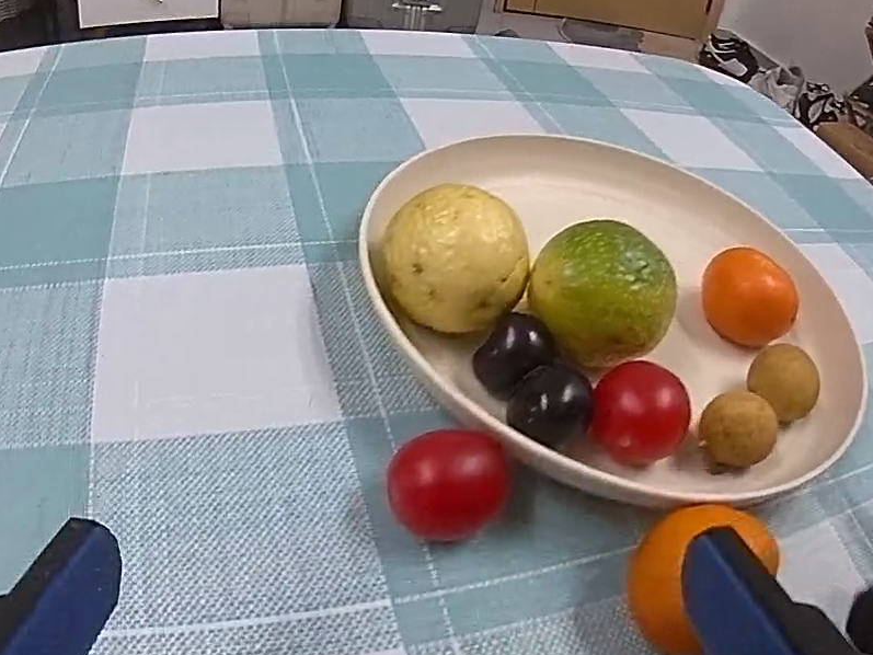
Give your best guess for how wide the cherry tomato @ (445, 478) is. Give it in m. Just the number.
0.030
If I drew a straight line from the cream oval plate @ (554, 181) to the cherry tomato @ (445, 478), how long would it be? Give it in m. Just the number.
0.186
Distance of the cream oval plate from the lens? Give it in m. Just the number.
0.301
